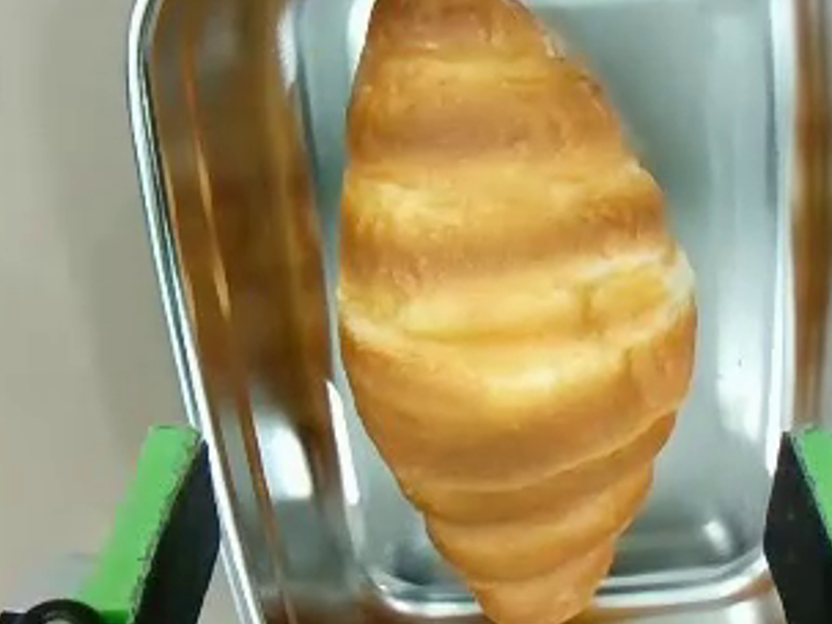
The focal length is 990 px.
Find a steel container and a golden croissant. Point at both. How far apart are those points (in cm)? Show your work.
Steel container: pixel (174, 42), depth ≈ 15.5 cm
Golden croissant: pixel (509, 290), depth ≈ 16.7 cm
Gap across the image ≈ 6.8 cm
Depth gap = 16.7 − 15.5 = 1.2 cm
Straight-line distance = √(gap across the image² + depth gap²) = √(6.8² + 1.2²) = 6.9 cm
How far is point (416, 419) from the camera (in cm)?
17.3
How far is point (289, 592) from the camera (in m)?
0.193
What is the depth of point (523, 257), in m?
0.167
